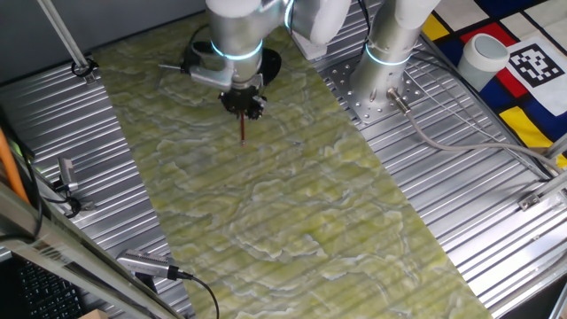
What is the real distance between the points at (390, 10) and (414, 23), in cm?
6.5
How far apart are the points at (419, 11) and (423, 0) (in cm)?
3.4
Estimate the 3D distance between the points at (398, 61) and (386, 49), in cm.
6.0
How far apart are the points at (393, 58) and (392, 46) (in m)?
0.046
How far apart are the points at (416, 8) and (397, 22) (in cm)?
5.9
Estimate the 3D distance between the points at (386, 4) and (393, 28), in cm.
5.8
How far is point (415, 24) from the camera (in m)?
0.959
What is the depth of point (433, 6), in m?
0.922
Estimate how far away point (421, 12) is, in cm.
92.3
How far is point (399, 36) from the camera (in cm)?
99.0
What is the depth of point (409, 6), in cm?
89.3
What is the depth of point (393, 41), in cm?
100.5
